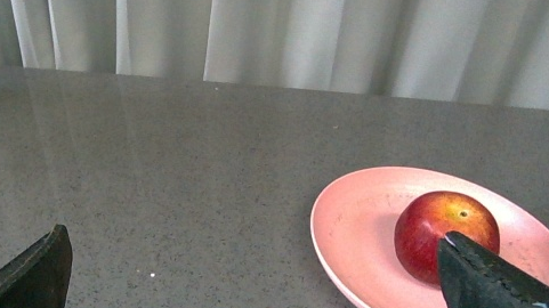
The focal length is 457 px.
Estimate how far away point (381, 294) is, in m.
0.382
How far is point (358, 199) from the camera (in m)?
0.484
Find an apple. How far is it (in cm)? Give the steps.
Position in the image: (437, 226)
Edges: (399, 257), (487, 209)
Size in pixels = √((487 - 399)² + (257 - 209)²) = 100 px
Actual size ≈ 8.0 cm
Depth = focal length · actual size / size in pixels = 457 · 8.0 / 100 = 36.6 cm
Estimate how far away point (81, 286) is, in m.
0.392
